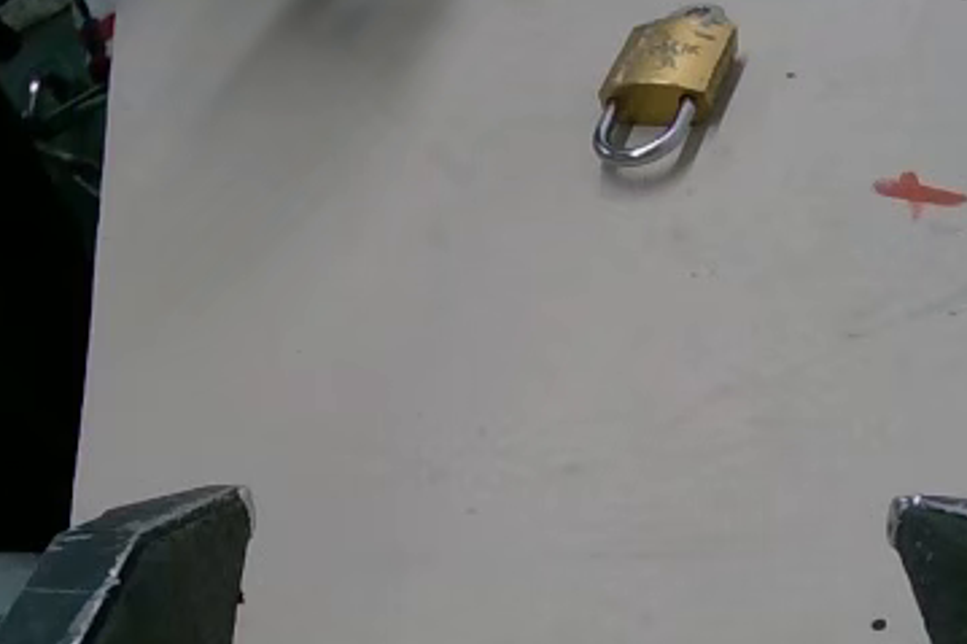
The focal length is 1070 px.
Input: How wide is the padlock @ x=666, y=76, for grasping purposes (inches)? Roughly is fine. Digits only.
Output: 1
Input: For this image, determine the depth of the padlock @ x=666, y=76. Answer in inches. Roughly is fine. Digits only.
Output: 9
